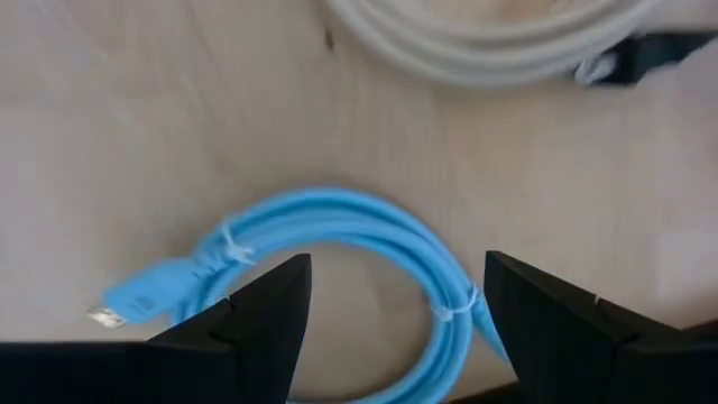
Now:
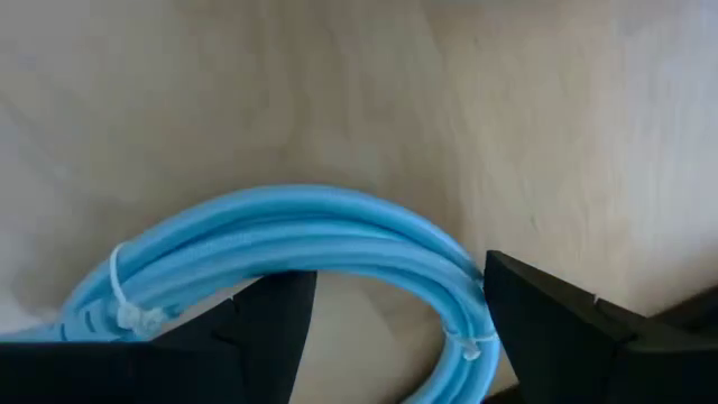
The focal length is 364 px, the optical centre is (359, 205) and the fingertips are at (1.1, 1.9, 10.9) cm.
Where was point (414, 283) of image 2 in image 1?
[408, 260]
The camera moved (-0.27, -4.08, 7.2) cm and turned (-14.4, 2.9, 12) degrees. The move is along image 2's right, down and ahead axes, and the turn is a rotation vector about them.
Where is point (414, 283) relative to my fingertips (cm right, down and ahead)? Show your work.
Match in image 1: (408, 260)
Lens distortion: small
Without the rotation = (408, 260) rotated by (14.4, -2.9, -12) degrees = (390, 159)
Disparity in y = 159 − 283 = -124 px
Pixels from centre = 159 − 205 = -46 px
Depth = (focal length × move down − pixels from centre × move ahead) ÷ disparity = (364 × (-4.08) − (-46) × 7.2) ÷ (-124) = (-1485.12 − (-331.2)) ÷ (-124) = -1153.92 ÷ (-124) = 9.3 cm
Right of the camera = (x − centre x) × depth ÷ focal length = (414 − 359) × 9.3 ÷ 364 = 1.4 cm
Down from the camera = (y − centre y) × depth ÷ focal length = (283 − 205) × 9.3 ÷ 364 = 2.0 cm
Offset = (right, down, depth) − fingertips = (1.4, 2.0, 9.3) − (1.1, 1.9, 10.9) = (0.3, 0.1, -1.6) cm
Between the fingers? yes
